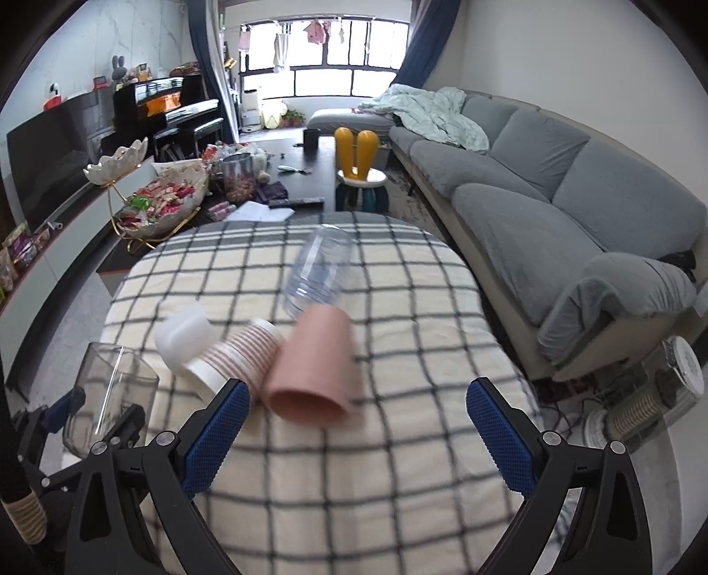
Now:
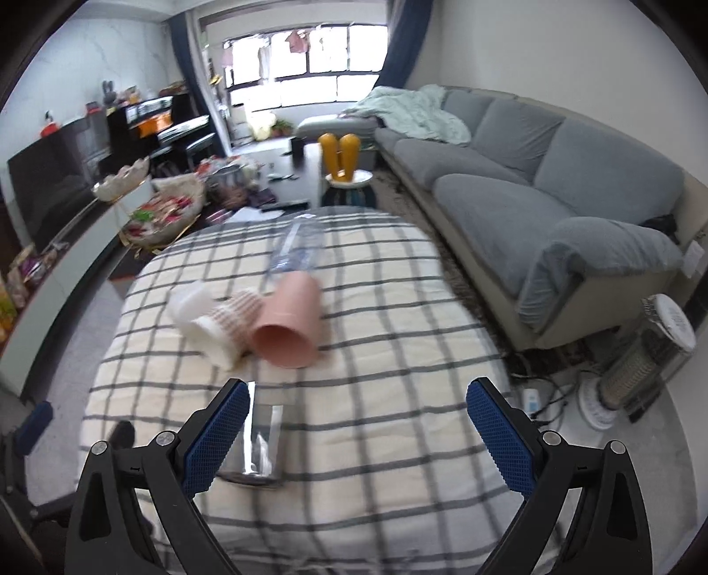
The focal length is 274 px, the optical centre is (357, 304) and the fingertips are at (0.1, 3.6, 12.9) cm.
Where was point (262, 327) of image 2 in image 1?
[280, 391]
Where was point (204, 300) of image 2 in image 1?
[202, 333]
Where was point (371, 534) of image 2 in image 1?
out of view
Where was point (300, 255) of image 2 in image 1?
[322, 274]
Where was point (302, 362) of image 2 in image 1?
[328, 422]
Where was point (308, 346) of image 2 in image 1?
[338, 409]
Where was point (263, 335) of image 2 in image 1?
[282, 398]
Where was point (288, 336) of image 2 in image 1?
[314, 401]
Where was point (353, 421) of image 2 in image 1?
[389, 496]
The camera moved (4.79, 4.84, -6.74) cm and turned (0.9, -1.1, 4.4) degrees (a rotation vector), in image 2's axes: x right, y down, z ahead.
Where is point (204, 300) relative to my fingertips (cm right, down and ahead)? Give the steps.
Same point in image 1: (202, 333)
Lens distortion: too large to triangulate
Depth ≈ 30.6 cm
Right of the camera ≈ -19.3 cm
Down from the camera ≈ -0.5 cm
Offset = (right, down, depth) - fingertips = (-19.3, -0.5, 30.6) - (0.1, 3.6, 12.9) = (-19.4, -4.1, 17.7) cm
Between the fingers? no
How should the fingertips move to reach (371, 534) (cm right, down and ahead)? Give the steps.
Same point in image 1: out of view, so can't triangulate
Depth ≈ 17.6 cm
Right of the camera ≈ 1.2 cm
Down from the camera ≈ 20.2 cm
Offset = (right, down, depth) - fingertips = (1.2, 20.2, 17.6) - (0.1, 3.6, 12.9) = (1.1, 16.6, 4.7) cm
Between the fingers? no
